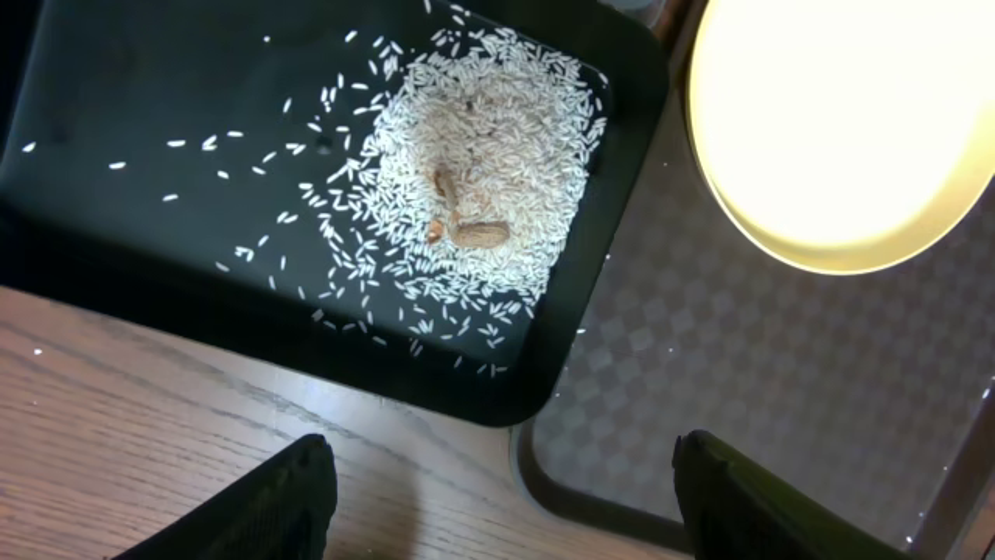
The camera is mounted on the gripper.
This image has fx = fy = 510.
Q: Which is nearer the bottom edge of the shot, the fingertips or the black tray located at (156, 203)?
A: The fingertips are closer to the bottom edge than the black tray located at (156, 203).
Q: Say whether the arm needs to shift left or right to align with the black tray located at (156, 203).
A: Should be left.
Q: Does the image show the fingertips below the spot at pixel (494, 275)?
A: Yes.
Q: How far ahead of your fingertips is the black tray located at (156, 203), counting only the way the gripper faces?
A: Looks like 149 millimetres.
